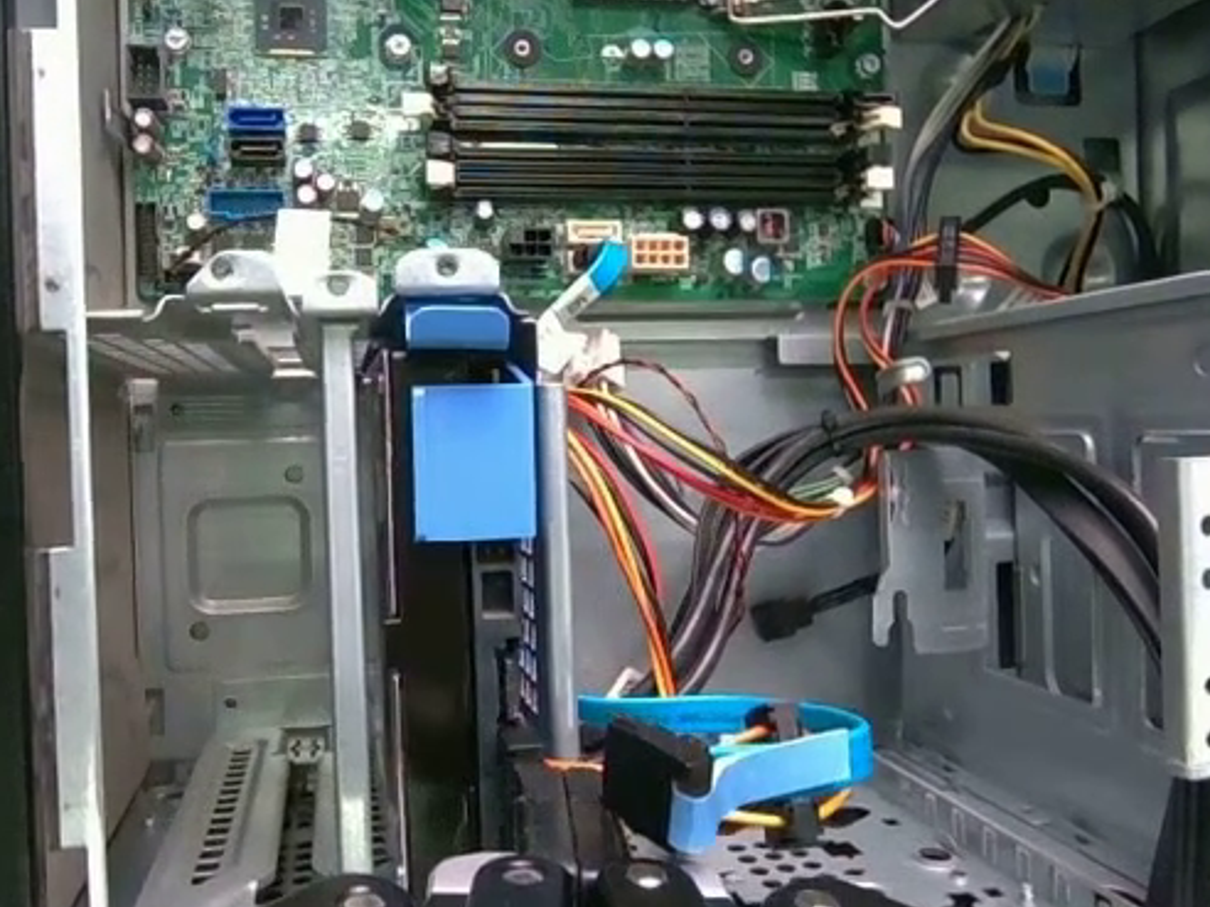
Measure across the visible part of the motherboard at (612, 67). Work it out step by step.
Actual size: about 24.5 cm
Endpoints: (126, 67), (881, 67)
Size in pixels = 881 - 126 = 755 px
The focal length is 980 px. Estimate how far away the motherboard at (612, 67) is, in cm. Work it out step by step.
Distance = focal length * actual size / size in pixels = 980 * 24.5 / 755 = 31.8 cm
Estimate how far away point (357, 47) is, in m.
0.303
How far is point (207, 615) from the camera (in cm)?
30.8
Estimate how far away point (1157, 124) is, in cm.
35.1
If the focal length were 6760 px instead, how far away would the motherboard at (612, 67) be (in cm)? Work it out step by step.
Distance = focal length * actual size / size in pixels = 6760 * 24.5 / 755 = 219.4 cm
